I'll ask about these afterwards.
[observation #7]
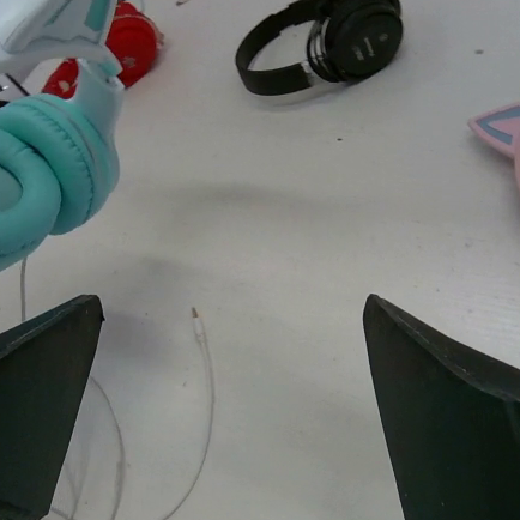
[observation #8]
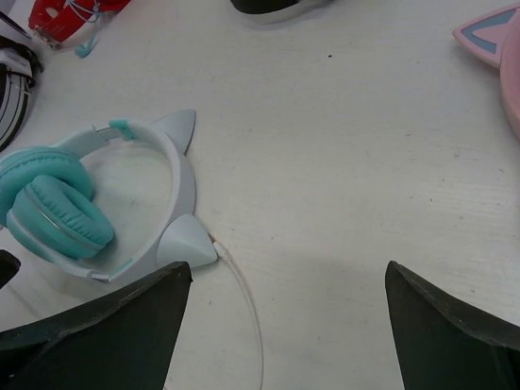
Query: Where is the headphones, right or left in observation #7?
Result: right
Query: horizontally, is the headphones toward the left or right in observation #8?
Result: left
